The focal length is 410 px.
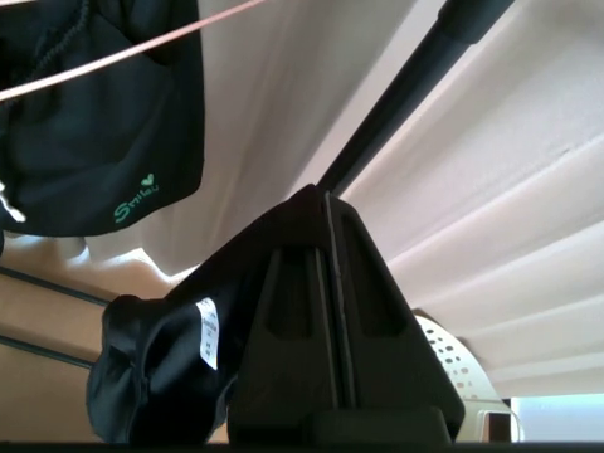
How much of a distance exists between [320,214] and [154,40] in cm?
31.6

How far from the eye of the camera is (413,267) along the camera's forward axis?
34.25 inches

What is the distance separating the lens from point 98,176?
0.51 meters

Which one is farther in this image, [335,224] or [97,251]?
[97,251]

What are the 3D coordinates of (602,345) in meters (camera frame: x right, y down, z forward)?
(0.654, 0.259, 0.909)

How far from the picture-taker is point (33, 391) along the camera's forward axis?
101.3cm

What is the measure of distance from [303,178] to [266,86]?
0.14m

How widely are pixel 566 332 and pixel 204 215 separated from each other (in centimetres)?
84.7

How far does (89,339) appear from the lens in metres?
1.10

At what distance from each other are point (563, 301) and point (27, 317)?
1275 mm

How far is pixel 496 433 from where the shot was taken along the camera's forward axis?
1.13 m

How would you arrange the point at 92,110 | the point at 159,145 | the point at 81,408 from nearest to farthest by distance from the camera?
the point at 92,110 < the point at 159,145 < the point at 81,408

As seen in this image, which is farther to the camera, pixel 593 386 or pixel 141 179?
pixel 593 386

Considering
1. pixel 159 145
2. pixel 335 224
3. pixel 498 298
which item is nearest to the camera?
pixel 335 224

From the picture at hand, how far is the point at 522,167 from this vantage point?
516 mm

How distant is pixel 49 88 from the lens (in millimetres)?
330

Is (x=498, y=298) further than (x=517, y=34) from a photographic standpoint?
Yes

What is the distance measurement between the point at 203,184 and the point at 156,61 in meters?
0.44

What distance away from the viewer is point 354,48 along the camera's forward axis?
0.43 m

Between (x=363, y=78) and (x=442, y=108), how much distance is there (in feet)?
0.52

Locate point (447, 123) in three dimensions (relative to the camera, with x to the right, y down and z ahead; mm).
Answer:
(193, -136, 551)

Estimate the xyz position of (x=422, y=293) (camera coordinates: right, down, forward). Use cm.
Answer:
(27.6, 15.4, 94.9)

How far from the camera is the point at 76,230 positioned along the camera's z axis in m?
0.57
